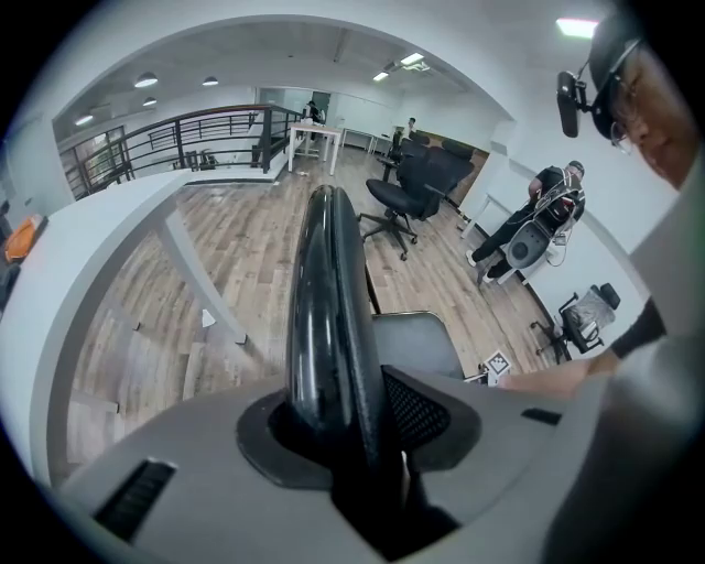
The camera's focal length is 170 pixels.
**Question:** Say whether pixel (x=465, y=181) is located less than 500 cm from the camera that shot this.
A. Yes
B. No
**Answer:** A. Yes

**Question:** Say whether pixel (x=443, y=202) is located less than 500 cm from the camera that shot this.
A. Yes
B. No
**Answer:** A. Yes

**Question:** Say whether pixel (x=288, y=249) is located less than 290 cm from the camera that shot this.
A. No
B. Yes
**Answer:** B. Yes

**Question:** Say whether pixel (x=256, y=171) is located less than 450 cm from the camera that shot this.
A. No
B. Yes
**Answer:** B. Yes

